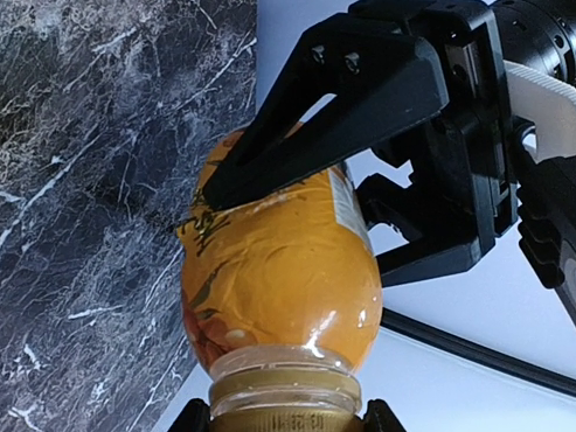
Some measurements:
The depth gap between point [71, 51] and the farther point [124, 160] is 102 mm.
Comparing how far point [124, 420] and point [553, 67] are from the camera, the nearer is point [553, 67].
The camera is separated from point [293, 108] by 132 mm.
The picture puts point [515, 388] at a depth of 704 mm.
